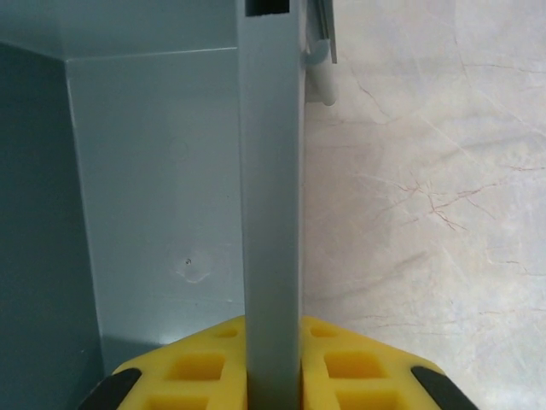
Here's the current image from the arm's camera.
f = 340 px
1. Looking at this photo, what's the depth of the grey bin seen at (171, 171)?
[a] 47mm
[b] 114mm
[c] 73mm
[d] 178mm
[d]
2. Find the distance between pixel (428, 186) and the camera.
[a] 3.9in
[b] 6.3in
[b]
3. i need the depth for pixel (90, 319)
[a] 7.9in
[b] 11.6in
[a]
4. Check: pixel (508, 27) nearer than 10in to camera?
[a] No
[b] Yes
[b]
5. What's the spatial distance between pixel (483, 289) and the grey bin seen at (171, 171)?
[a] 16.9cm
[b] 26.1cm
[a]
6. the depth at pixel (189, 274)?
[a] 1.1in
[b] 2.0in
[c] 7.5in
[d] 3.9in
[c]
